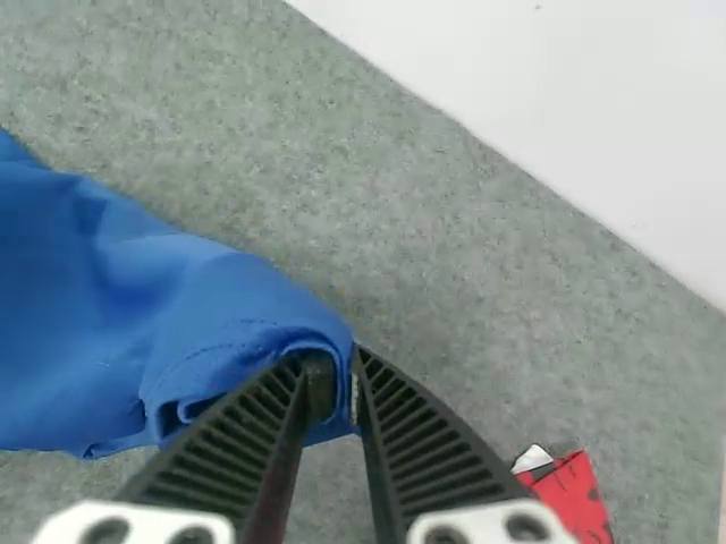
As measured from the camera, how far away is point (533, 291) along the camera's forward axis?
0.46 m

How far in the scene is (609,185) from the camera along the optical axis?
47.9 centimetres

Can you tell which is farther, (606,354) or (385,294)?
(606,354)

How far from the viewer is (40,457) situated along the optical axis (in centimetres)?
28.0

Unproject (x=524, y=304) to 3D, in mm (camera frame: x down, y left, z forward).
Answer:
(28, -133, 453)

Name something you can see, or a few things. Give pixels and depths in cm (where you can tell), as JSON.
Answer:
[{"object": "blue shirt", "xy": [124, 340]}, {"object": "red garment", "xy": [567, 489], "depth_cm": 37.0}]

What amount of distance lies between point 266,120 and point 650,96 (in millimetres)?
294

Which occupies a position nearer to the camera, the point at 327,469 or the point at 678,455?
the point at 327,469

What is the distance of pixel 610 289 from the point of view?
19.83 inches

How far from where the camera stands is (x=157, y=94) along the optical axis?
0.36 metres

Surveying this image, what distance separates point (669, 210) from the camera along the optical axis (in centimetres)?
47.8

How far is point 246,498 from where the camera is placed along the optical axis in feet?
0.27

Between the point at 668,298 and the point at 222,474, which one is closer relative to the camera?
the point at 222,474

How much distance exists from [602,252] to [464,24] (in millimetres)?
262

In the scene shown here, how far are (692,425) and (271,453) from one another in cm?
53.4

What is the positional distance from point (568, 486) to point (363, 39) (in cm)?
39.2

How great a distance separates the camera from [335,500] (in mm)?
339

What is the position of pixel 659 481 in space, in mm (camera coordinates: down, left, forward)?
(188, -257, 461)
